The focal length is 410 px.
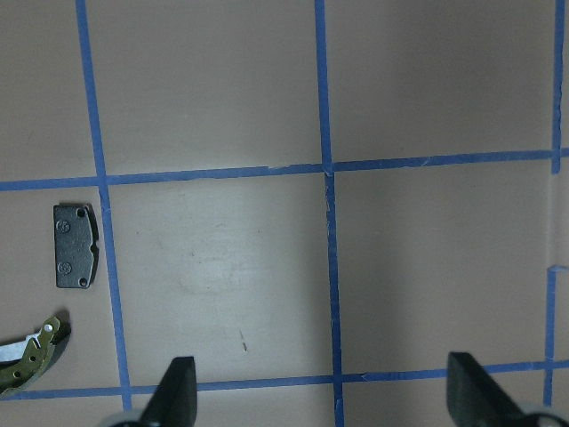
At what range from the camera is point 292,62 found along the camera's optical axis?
42.2 cm

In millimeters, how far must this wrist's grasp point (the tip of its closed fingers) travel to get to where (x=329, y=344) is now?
316

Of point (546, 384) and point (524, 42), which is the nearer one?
point (524, 42)

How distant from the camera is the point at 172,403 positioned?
11.7cm

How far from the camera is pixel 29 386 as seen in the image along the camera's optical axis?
46.5 centimetres

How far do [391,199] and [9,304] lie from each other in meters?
0.434

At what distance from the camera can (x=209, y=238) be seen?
44.5cm

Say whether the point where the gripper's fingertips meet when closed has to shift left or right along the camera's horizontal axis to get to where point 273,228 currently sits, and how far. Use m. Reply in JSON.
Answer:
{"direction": "left", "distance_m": 0.027}

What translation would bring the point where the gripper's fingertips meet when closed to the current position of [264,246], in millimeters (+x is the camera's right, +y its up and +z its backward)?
(-37, 23, -286)

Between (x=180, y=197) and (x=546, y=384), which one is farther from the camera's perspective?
(x=546, y=384)

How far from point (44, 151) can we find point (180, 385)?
0.398m

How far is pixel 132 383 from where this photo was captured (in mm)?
467

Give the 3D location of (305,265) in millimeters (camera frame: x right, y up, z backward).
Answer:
(20, -55, -450)

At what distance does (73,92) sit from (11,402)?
1.172 ft

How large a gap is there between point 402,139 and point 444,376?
0.271 m

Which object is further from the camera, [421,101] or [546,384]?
[546,384]

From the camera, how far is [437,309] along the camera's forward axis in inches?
17.99

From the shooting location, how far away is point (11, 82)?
42.3 centimetres

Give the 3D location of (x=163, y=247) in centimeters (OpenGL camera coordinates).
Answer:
(-13.4, -3.5, -44.6)

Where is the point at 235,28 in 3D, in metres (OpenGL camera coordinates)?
(-0.052, 0.189, -0.417)

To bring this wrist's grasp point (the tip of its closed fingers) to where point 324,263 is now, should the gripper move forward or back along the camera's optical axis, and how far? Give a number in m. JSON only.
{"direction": "forward", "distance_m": 0.289}

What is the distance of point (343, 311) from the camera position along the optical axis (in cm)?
45.7

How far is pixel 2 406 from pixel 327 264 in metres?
0.406

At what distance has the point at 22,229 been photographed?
1.452 feet

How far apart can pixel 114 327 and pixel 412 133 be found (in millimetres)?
386
